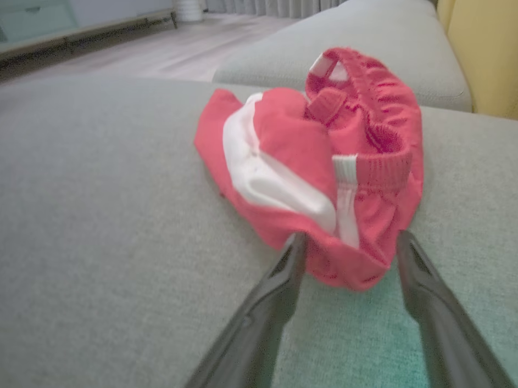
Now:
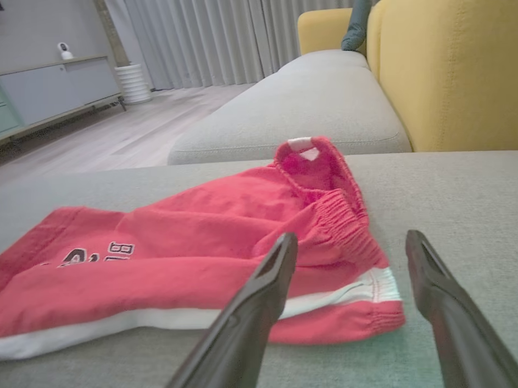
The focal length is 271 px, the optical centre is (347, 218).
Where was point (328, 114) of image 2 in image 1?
[388, 58]
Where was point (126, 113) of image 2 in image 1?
[176, 31]
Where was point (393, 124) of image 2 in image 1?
[457, 82]
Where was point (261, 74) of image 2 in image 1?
[318, 9]
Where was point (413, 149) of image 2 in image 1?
[474, 115]
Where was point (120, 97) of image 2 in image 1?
[172, 14]
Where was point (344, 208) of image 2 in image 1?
moved
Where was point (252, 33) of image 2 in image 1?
out of view
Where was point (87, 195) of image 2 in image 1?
[129, 96]
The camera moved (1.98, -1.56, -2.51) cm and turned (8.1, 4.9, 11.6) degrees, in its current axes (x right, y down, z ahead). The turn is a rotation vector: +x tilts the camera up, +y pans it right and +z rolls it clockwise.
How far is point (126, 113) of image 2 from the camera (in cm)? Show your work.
Same point in image 1: (176, 31)
Lens distortion: too large to triangulate
Depth by eye: about 248.2 cm
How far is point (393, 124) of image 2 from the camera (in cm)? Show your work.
Same point in image 1: (457, 82)
Lens distortion: small
Without the rotation = (457, 82) rotated by (-8.1, -4.9, -11.6) degrees = (402, 115)
Disparity in x = 402 - 393 = 9 px, too small to triangulate
Depth by eye: about 63.0 cm
